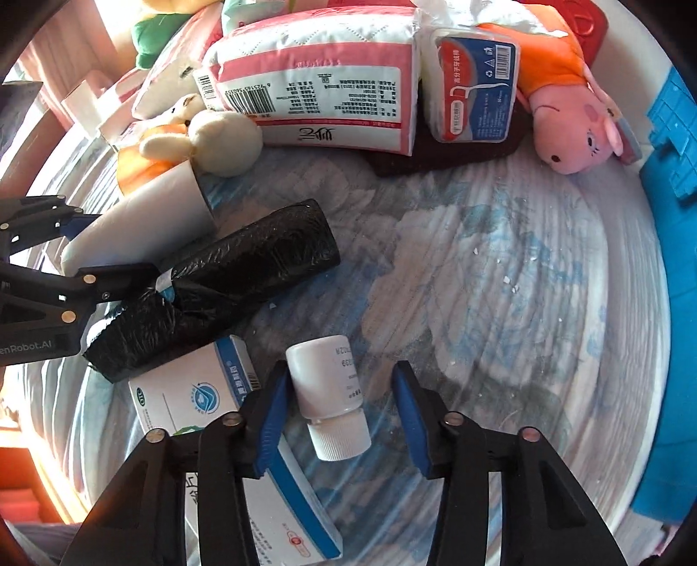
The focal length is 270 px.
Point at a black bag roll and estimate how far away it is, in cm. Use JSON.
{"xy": [244, 279], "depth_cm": 11.3}
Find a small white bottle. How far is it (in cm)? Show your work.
Pixel: (327, 392)
Edges: (298, 407), (361, 391)
Apparent span = √((361 - 298)² + (407 - 391)²) = 65 px
True span ≈ 2.6 cm
Distance from the camera = focal length × true span / apparent span = 270 × 2.6 / 65 = 10.8 cm
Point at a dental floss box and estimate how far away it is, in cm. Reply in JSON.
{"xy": [475, 83], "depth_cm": 10.6}
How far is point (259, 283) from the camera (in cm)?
11.6
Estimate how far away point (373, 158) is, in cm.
15.6
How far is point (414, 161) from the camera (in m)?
0.152
